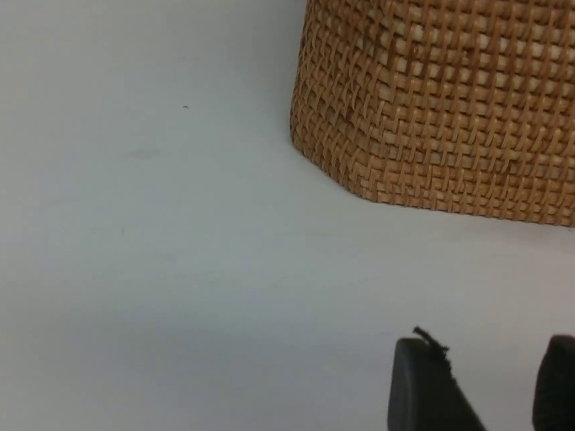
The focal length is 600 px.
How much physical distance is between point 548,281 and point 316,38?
0.154 meters

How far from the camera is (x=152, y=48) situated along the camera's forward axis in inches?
15.04

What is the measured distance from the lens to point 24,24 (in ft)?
1.264

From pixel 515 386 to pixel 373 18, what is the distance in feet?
0.512

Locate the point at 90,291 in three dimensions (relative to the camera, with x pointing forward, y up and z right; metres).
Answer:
(0.240, -0.031, -0.080)

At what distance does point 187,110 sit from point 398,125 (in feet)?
0.417

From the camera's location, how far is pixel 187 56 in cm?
38.0

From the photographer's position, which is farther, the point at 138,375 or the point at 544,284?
the point at 544,284

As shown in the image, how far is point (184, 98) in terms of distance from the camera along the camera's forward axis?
34.7cm

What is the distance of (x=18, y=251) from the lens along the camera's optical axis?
250 mm

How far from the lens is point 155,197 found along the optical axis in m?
0.285

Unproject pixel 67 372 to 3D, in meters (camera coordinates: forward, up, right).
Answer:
(0.213, -0.057, -0.080)

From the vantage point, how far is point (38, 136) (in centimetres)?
30.7

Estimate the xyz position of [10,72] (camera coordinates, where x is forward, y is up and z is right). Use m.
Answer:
(0.345, 0.084, -0.161)

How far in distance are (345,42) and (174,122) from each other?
0.109m

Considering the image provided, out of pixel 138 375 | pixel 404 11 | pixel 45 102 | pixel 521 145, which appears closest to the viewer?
pixel 138 375

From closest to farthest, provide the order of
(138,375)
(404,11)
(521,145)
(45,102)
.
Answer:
(138,375)
(404,11)
(521,145)
(45,102)

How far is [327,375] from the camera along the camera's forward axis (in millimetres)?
227

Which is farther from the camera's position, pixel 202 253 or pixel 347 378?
pixel 202 253

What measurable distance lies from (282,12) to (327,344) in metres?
0.284

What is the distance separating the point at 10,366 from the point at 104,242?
6.7 centimetres

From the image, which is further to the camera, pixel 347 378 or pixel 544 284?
pixel 544 284

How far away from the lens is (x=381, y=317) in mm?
250
